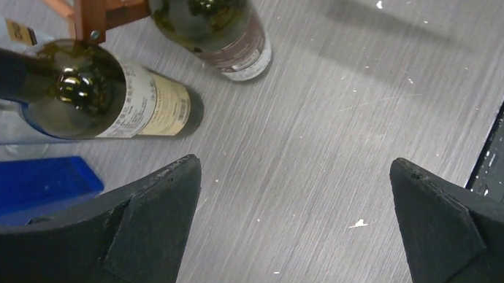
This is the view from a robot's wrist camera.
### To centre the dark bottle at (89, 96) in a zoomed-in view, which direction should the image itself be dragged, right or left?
right

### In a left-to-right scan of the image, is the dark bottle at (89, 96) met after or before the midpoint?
before

